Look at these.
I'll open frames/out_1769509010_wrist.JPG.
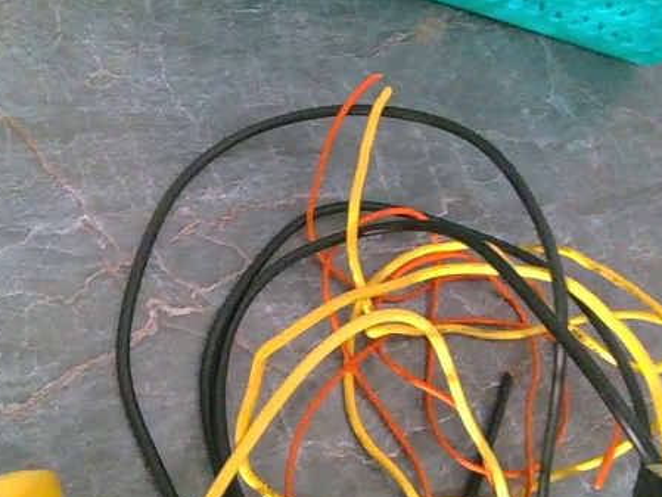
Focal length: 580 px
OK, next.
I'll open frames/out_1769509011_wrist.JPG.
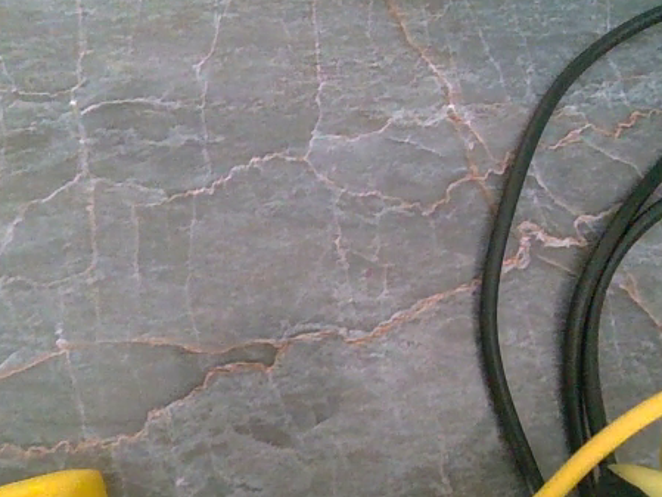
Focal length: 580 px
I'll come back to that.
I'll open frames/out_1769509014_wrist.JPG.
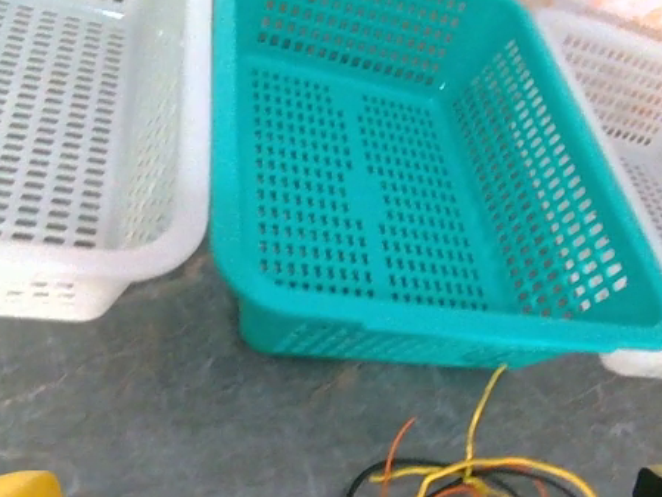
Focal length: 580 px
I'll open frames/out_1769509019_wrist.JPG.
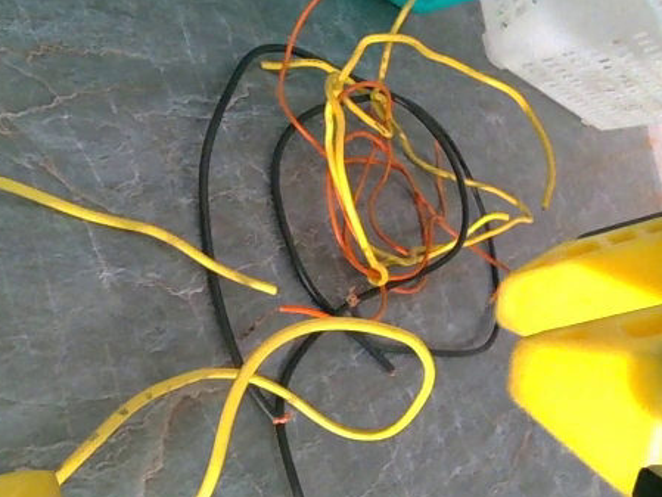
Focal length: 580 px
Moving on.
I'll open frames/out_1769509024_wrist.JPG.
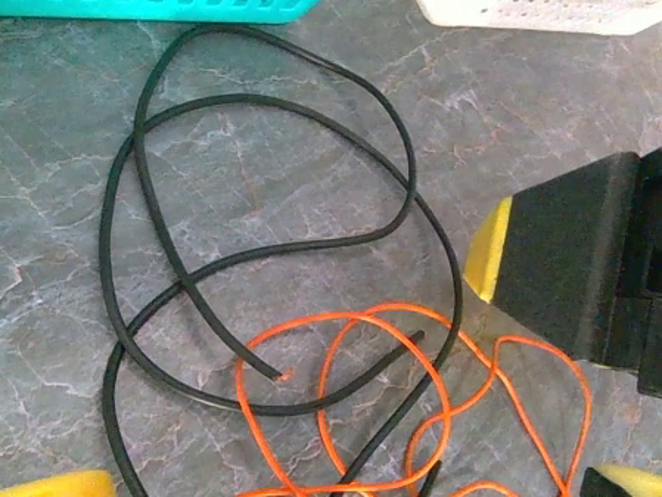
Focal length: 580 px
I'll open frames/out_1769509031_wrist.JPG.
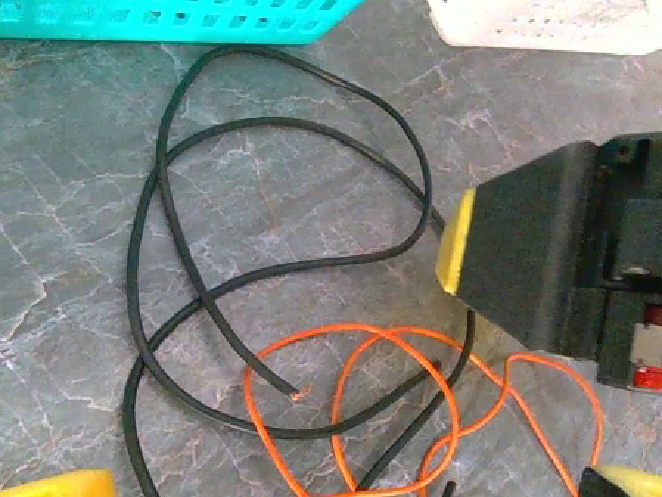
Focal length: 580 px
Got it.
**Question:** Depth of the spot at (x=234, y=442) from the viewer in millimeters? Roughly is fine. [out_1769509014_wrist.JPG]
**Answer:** 297 mm

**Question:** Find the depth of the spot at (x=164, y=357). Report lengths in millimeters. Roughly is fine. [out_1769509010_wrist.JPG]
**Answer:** 149 mm

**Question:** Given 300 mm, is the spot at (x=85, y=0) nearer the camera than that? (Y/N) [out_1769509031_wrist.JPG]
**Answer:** Y

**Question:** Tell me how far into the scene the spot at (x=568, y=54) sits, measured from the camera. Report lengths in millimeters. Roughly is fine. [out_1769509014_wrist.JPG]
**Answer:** 547 mm

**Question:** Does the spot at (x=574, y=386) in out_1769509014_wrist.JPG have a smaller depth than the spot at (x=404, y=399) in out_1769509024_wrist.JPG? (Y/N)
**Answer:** N

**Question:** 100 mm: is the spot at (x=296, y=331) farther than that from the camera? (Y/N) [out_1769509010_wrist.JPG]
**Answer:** Y

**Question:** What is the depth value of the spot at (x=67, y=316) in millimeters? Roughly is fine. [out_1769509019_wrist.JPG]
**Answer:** 157 mm

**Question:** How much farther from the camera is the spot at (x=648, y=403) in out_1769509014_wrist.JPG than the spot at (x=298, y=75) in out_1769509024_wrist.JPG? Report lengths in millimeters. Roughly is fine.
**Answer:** 174 mm

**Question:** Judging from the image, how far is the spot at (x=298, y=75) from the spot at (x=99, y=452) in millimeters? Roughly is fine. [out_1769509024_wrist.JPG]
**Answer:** 162 mm

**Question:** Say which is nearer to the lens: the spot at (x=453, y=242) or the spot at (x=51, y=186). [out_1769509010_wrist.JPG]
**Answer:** the spot at (x=51, y=186)

